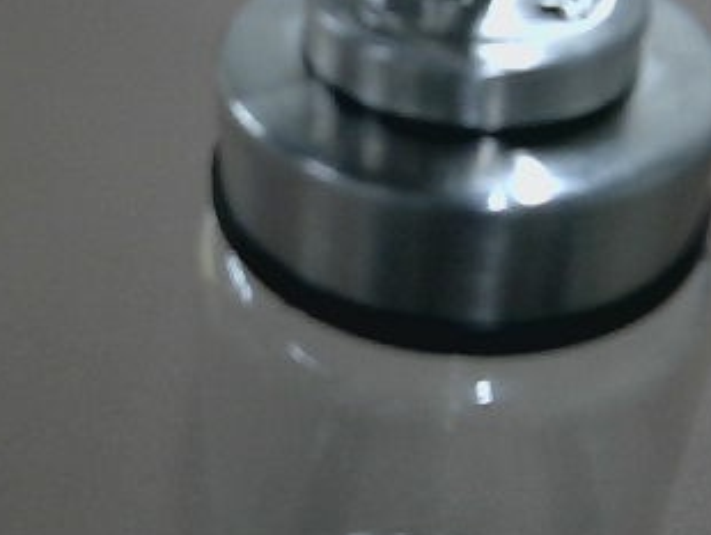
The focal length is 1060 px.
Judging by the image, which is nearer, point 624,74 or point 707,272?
point 624,74

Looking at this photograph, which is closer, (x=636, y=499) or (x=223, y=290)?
(x=223, y=290)

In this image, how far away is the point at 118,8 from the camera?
0.44 m

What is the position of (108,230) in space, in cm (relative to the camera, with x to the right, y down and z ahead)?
(-7.8, -1.2, 33.3)

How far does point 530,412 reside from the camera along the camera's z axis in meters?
0.12

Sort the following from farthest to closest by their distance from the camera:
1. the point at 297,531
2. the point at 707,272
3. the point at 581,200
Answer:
the point at 707,272
the point at 297,531
the point at 581,200

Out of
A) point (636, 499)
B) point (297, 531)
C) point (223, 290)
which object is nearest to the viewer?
point (223, 290)

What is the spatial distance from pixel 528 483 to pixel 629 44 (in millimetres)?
61

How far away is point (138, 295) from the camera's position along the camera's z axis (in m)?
0.31

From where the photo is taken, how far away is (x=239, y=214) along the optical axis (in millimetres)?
102

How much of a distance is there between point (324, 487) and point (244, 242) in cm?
4.3

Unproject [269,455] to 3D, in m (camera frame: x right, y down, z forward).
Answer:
(-0.011, 0.023, 0.133)

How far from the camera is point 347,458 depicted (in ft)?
0.41

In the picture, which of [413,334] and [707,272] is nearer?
[413,334]

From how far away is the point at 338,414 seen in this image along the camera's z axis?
117 mm

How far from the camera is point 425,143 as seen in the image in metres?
0.09

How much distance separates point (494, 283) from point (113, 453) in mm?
197

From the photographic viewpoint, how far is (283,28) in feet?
0.34

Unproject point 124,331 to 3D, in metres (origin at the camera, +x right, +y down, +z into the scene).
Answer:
(-0.065, 0.018, 0.301)

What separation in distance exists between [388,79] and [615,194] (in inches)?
0.86

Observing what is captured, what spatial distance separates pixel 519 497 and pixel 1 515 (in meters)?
0.16

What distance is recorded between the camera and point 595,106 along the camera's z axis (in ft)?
0.31
